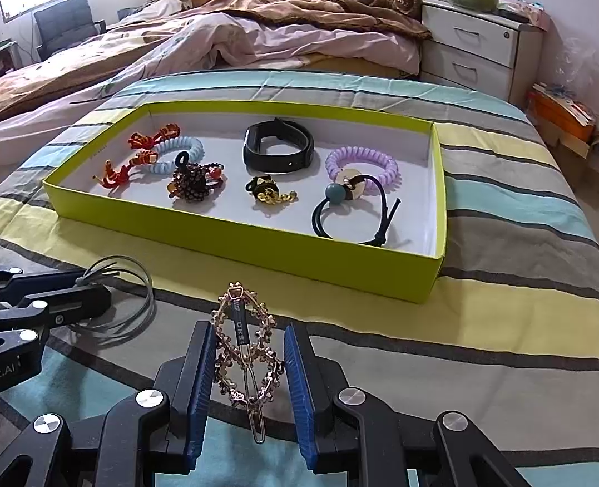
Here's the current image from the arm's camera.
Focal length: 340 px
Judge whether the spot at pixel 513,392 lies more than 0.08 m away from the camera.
Yes
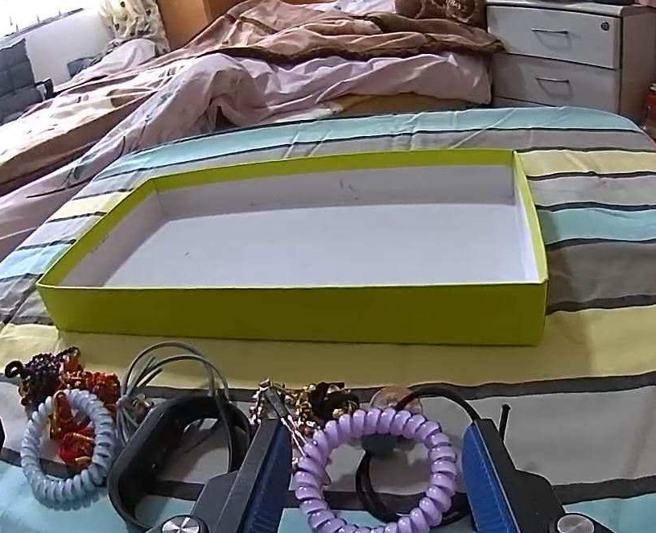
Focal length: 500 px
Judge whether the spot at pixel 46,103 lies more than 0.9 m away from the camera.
Yes
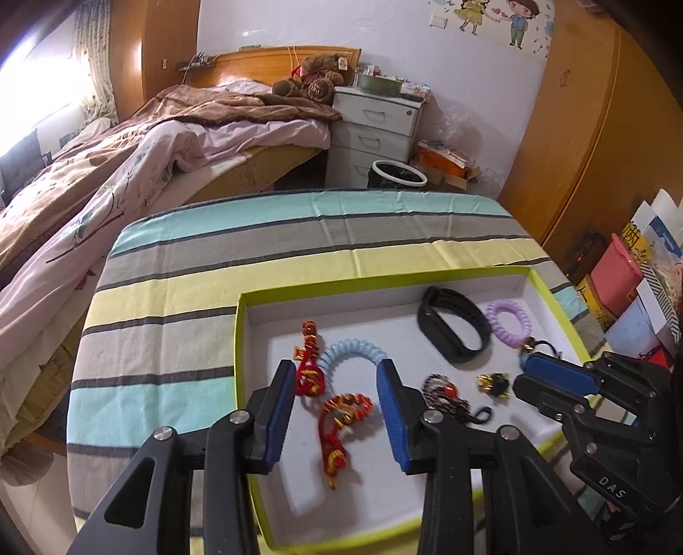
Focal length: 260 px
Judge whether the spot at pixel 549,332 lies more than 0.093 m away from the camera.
Yes
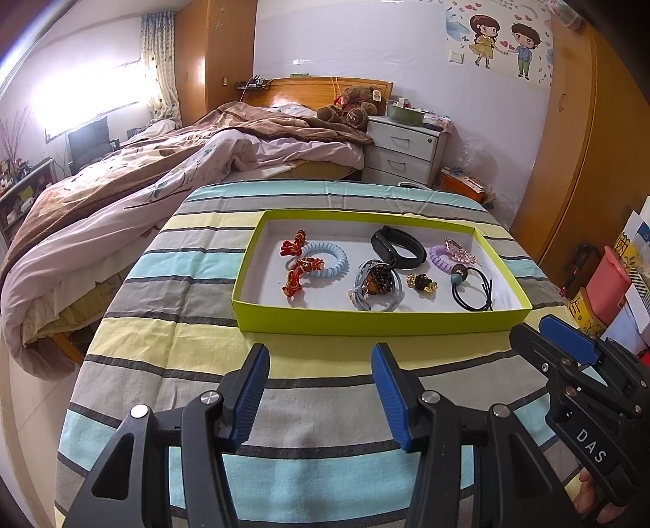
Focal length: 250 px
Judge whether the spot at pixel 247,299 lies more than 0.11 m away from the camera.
Yes
